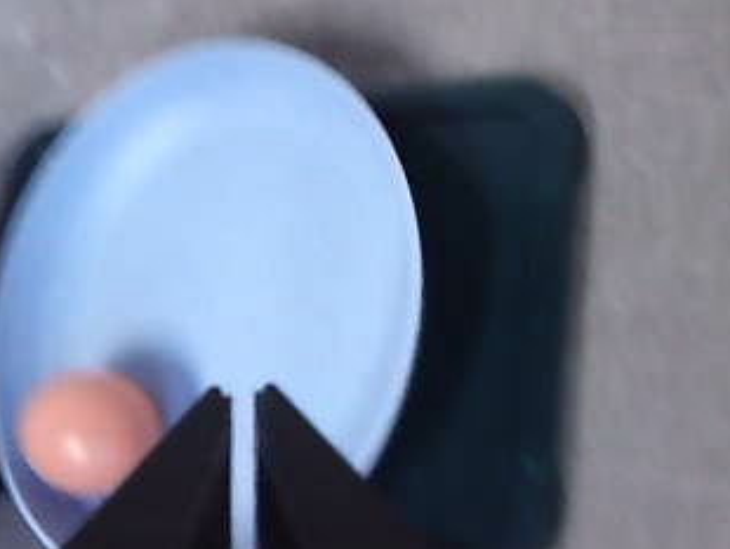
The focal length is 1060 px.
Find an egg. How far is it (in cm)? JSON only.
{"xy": [90, 425], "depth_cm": 37.4}
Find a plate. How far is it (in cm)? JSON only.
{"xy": [215, 229], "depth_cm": 40.9}
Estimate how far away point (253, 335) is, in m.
0.387
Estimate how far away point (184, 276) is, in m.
0.413
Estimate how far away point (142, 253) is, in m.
0.428
